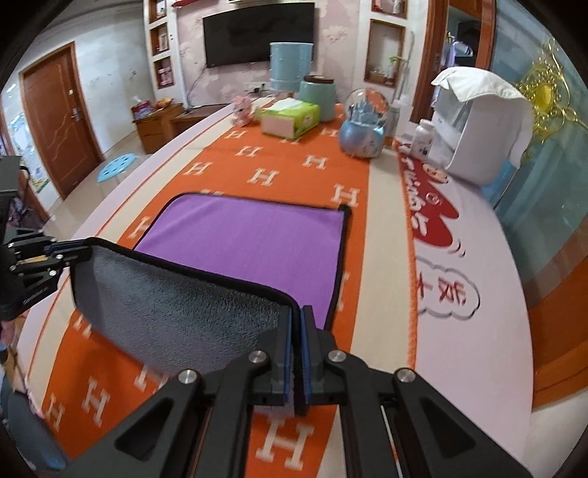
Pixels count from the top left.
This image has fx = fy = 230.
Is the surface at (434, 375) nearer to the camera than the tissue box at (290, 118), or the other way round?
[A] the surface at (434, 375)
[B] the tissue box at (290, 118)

[A]

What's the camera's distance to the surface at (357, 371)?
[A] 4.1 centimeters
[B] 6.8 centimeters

[B]

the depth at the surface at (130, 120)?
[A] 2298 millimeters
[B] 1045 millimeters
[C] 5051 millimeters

[A]

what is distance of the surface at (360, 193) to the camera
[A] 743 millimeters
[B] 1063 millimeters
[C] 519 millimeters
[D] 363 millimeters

[D]

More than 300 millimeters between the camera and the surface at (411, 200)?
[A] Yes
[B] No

[A]

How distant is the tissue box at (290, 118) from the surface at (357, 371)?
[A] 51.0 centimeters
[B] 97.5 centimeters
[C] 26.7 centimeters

[A]

